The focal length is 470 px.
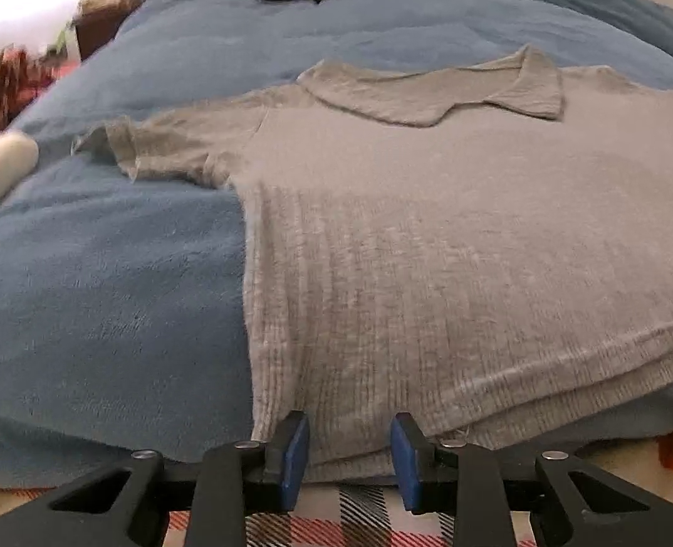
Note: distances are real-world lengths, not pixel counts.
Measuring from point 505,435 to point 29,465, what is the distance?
0.690 ft

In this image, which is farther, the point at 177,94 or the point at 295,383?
the point at 177,94

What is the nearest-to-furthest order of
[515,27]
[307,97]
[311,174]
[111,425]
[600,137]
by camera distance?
[111,425] < [311,174] < [600,137] < [307,97] < [515,27]

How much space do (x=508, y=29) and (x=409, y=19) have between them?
0.561 feet

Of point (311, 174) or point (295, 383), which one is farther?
point (311, 174)

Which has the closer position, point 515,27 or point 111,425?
point 111,425

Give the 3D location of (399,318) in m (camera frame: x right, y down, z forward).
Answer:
(0.027, 0.019, 0.198)

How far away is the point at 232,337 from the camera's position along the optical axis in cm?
18.5

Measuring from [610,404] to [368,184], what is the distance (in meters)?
0.193

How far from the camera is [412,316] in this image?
0.199 m

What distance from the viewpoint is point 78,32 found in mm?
1728

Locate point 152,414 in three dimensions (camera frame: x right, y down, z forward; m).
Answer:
(-0.074, 0.055, 0.171)

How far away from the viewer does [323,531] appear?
16.2 centimetres

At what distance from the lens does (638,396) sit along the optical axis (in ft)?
0.612

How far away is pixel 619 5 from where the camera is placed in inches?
45.18

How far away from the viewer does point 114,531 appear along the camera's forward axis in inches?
2.41

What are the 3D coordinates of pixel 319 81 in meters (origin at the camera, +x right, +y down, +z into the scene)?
(-0.020, -0.214, 0.494)

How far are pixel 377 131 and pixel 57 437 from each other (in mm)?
331

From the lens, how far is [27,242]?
197mm

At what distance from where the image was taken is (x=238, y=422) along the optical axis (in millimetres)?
177

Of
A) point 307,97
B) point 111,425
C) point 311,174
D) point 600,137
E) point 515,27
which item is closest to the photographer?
point 111,425

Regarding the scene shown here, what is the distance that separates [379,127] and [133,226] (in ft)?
0.829

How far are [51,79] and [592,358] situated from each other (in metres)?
2.008
